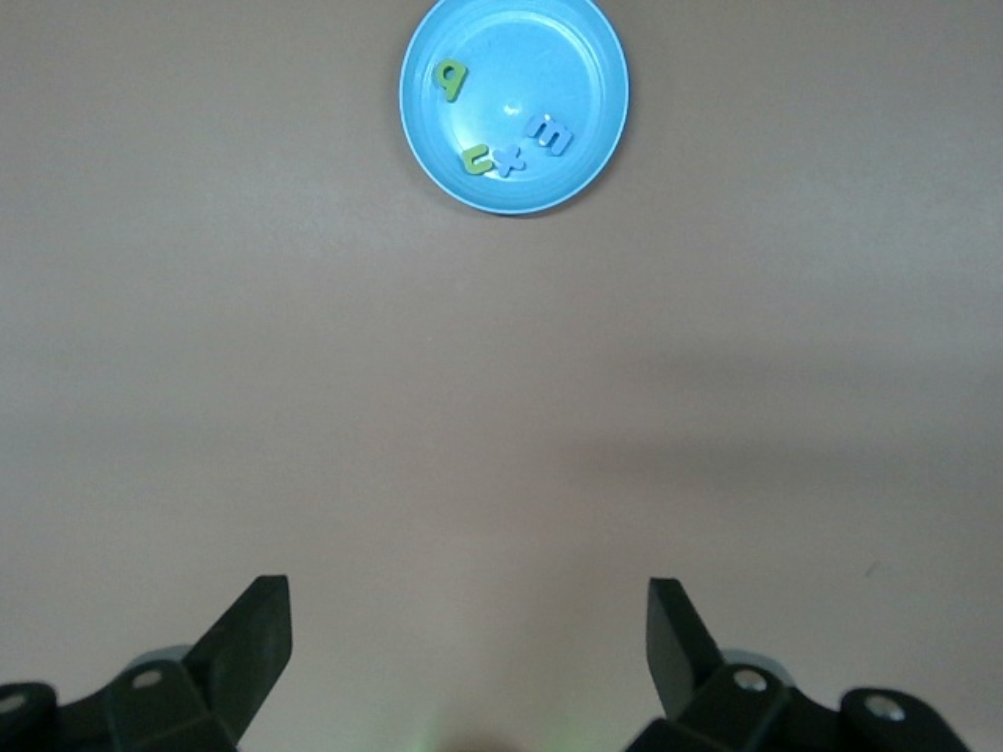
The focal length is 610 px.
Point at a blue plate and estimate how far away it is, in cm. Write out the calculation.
Location: (517, 54)
Endpoints: (400, 108), (627, 108)
Apparent size = 627 - 400 = 227 px
Physical size ≈ 19.9 cm
Depth = focal length × physical size / apparent size = 610 × 19.9 / 227 = 53.5 cm
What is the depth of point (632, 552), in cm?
61.9
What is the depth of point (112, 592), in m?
0.659
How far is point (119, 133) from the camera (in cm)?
57.2
